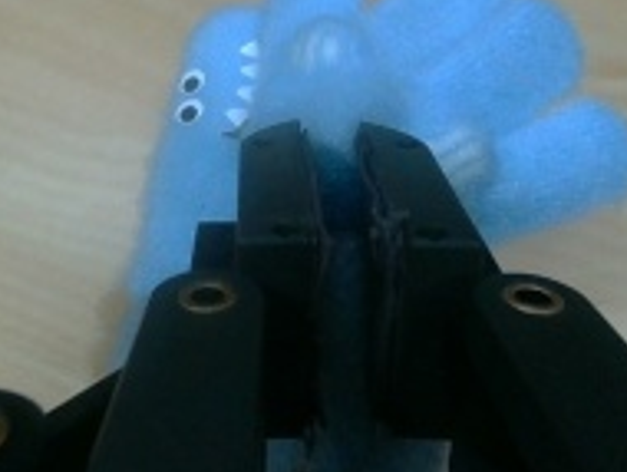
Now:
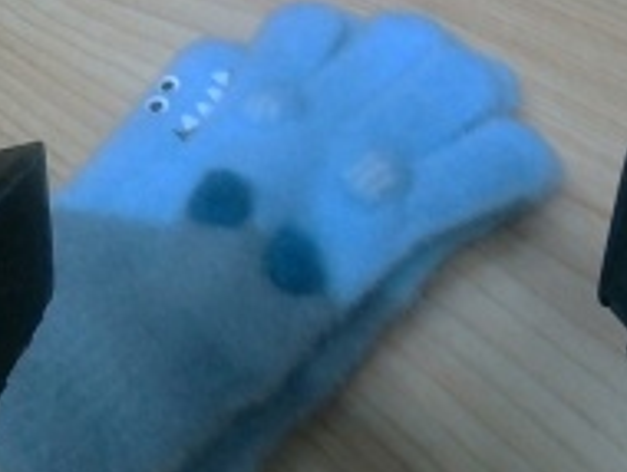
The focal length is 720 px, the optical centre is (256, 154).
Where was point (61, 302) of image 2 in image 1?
out of view
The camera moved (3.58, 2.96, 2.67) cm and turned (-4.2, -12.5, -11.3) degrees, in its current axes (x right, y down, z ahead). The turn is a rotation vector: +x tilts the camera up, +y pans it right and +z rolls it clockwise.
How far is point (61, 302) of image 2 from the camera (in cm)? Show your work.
Same point in image 1: out of view, so can't triangulate
Depth ≈ 13.1 cm
